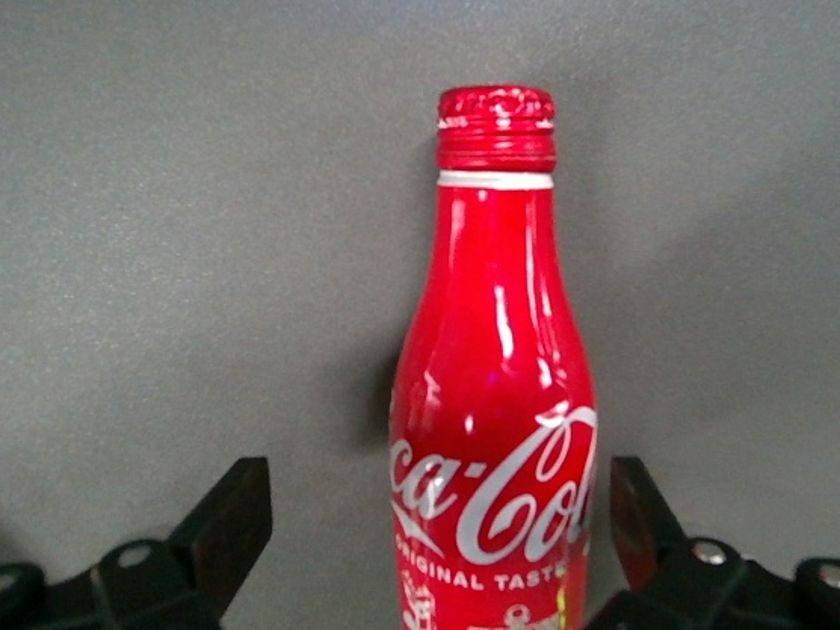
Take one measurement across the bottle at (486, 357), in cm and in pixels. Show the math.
Actual size ≈ 4.2 cm
Opposite edges: (401, 357), (585, 357)
Apparent size = 585 - 401 = 184 px
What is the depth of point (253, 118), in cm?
15.7
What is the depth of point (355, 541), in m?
0.179
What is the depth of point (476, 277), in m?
0.123
